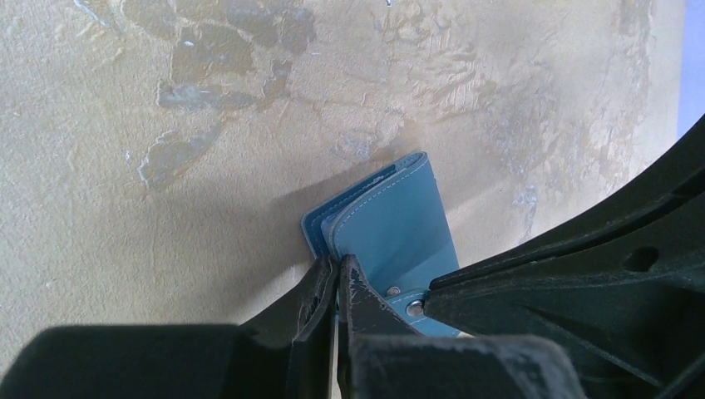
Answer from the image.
In the actual world, point 581,177 is how far from point 157,301?
[1] 203.4 cm
[2] 32.8 cm
[3] 110.7 cm
[4] 60.3 cm
[2] 32.8 cm

In the actual world, point 224,168 is how far from point 66,96?
[1] 3.0 cm
[2] 8.5 cm
[3] 1.8 cm
[4] 5.0 cm
[4] 5.0 cm

In the actual world, point 675,177 is how far from point 632,76?
[1] 31.8 cm
[2] 57.2 cm
[1] 31.8 cm

Depth check: is point 581,177 in front of point 157,301 from the camera's point of view?
[1] No
[2] Yes
[1] No

How far away does point 224,168 sit from the point where this was shot?
[1] 33.0 cm
[2] 13.4 cm
[3] 8.6 cm
[4] 21.1 cm
[2] 13.4 cm

Estimate depth: point 632,76.
[1] 7.6 cm
[2] 20.9 cm
[3] 34.6 cm
[4] 12.6 cm
[3] 34.6 cm

